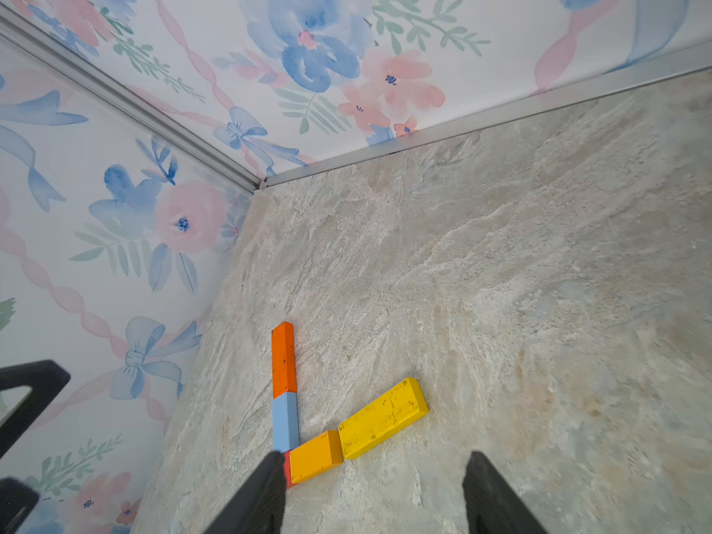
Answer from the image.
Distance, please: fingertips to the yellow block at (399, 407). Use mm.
Roughly 185 mm
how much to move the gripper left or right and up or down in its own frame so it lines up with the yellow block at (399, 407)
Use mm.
Right 17 mm, down 120 mm
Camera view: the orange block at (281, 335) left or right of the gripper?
Left
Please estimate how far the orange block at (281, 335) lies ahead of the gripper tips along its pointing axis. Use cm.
Roughly 28.5 cm
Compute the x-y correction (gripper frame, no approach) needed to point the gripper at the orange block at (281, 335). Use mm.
Left 128 mm, down 153 mm
